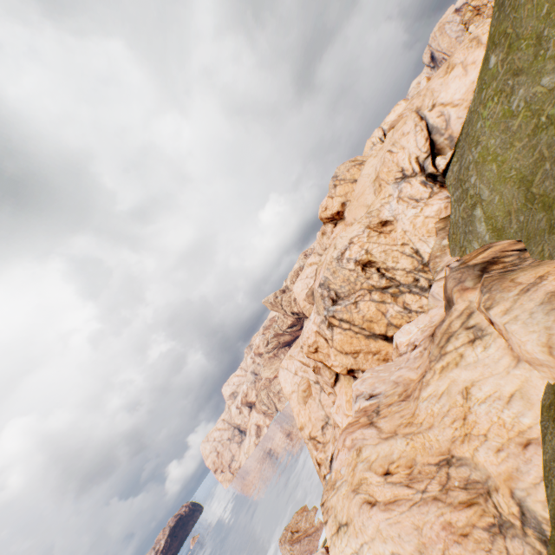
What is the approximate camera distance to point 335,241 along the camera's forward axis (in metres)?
40.1

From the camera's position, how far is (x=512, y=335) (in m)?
11.4

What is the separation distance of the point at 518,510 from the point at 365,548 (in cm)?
594

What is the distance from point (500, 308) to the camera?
12328 mm

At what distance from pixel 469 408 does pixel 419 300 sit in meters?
20.5

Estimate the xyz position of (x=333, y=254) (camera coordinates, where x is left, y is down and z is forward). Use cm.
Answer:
(-762, -313, 3778)

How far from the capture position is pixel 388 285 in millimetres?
32750

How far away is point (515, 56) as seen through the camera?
19.2 m

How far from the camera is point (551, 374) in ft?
33.8

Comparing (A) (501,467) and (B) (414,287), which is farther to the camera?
(B) (414,287)

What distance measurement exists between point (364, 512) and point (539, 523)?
20.2 ft

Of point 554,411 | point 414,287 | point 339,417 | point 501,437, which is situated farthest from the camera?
point 339,417

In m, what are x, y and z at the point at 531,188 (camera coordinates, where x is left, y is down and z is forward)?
(-15.20, -5.33, 16.62)

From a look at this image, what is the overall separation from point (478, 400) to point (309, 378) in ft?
162

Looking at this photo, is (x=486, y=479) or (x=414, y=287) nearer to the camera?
(x=486, y=479)

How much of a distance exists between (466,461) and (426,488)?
196 cm

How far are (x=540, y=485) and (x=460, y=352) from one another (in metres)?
6.81

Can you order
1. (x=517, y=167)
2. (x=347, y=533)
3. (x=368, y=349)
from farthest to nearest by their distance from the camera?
(x=368, y=349) → (x=517, y=167) → (x=347, y=533)

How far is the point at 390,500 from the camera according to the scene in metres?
11.8

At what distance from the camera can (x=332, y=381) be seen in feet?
142

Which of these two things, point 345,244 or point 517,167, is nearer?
point 517,167

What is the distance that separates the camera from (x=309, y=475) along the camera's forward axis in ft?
206

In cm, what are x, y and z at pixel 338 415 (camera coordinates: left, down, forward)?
(-903, 2044, 4100)
